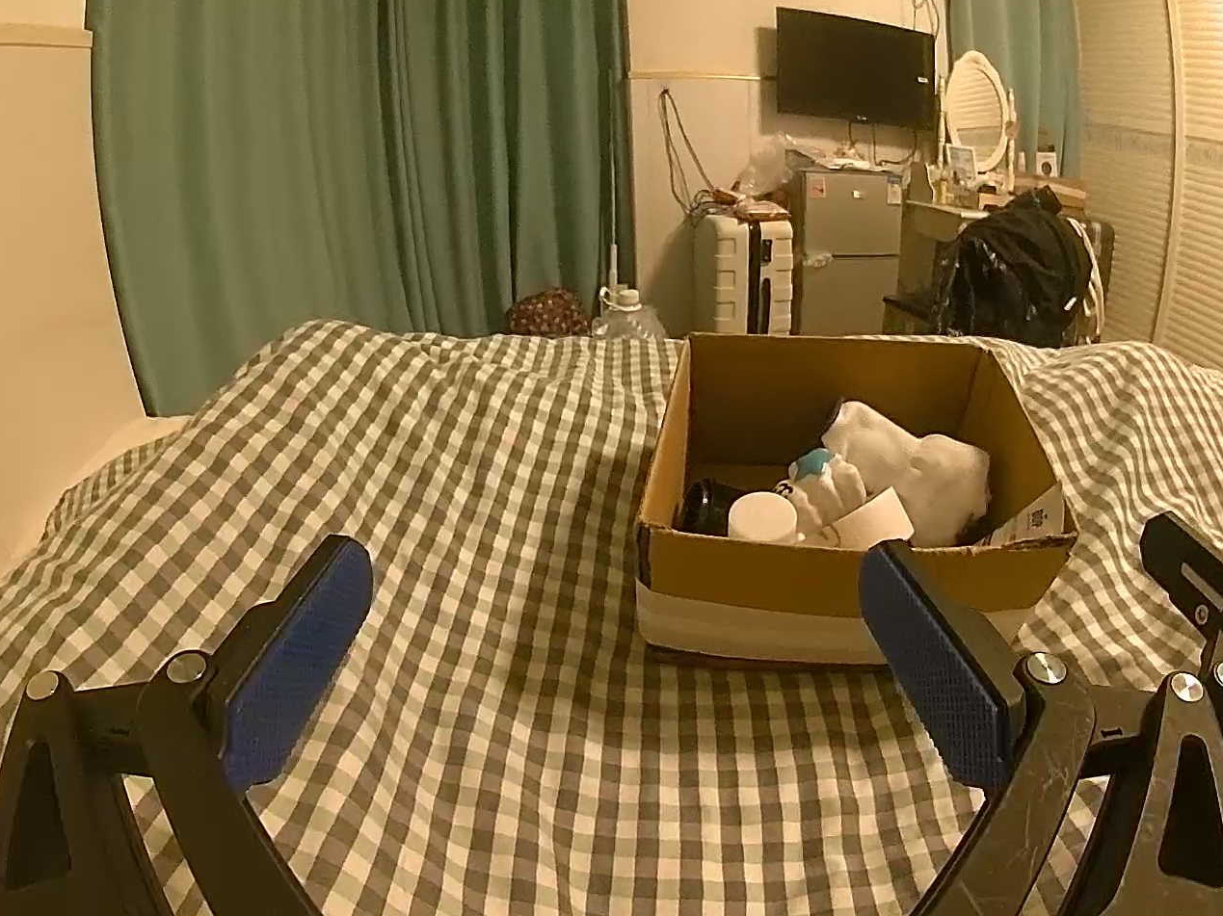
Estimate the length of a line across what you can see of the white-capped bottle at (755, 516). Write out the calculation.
Real span ≈ 3.2 cm
Edge pixels: (728, 515), (797, 519)
Span in the image = sqrt((797 - 728)^2 + (519 - 515)^2) = 69 px
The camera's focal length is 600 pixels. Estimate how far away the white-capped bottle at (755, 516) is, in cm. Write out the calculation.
Distance = focal length * real span / span in the image = 600 * 3.2 / 69 = 27.8 cm
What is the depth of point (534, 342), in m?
0.62
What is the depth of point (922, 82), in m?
2.03
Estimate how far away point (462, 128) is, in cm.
210.7
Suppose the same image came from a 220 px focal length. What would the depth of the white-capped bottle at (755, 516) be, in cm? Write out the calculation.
Distance = focal length * real span / span in the image = 220 * 3.2 / 69 = 10.2 cm
